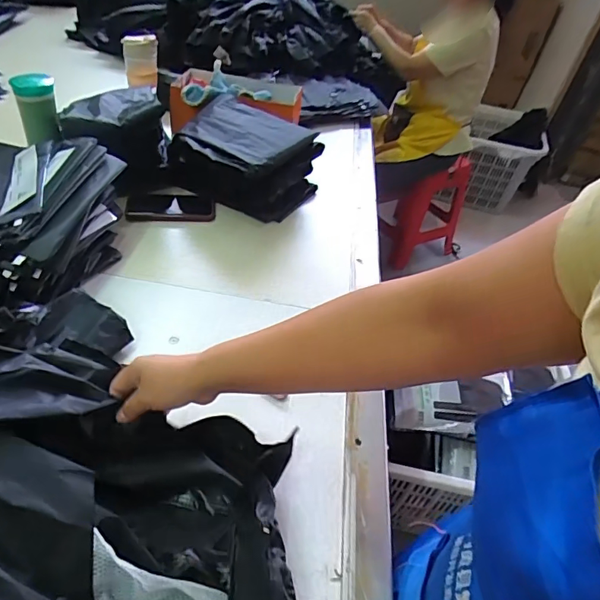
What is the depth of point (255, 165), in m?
0.91
